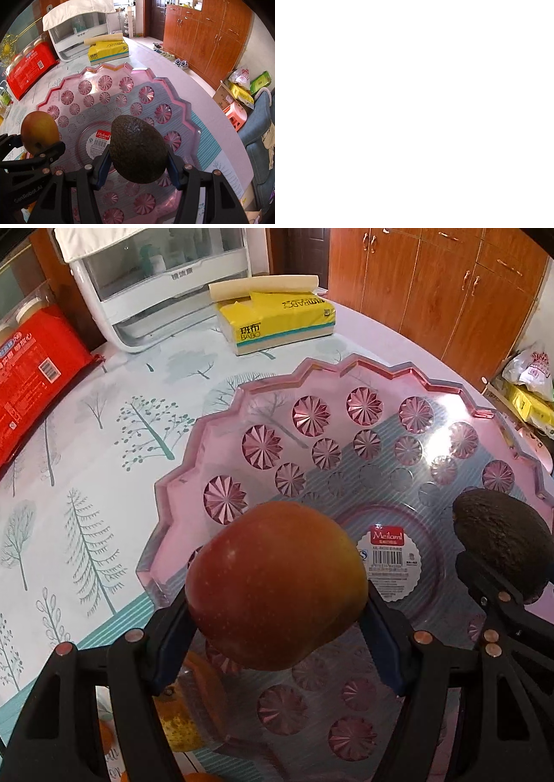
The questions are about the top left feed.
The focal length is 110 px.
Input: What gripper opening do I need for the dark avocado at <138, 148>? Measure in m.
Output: 0.054 metres
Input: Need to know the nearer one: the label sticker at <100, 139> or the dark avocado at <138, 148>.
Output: the dark avocado
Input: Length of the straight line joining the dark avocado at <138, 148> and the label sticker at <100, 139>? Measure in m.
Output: 0.113 metres
